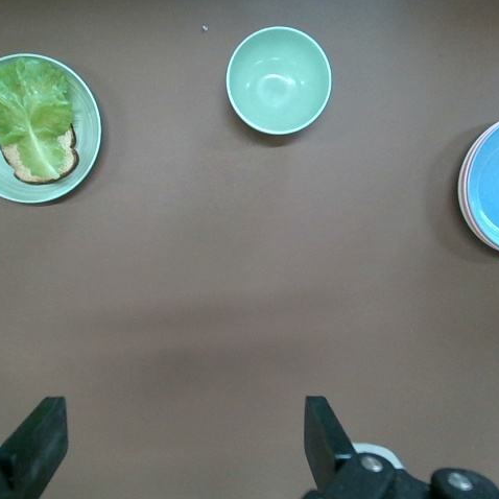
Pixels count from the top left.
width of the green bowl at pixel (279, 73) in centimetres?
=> 13.7
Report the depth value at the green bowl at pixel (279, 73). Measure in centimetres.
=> 55.4
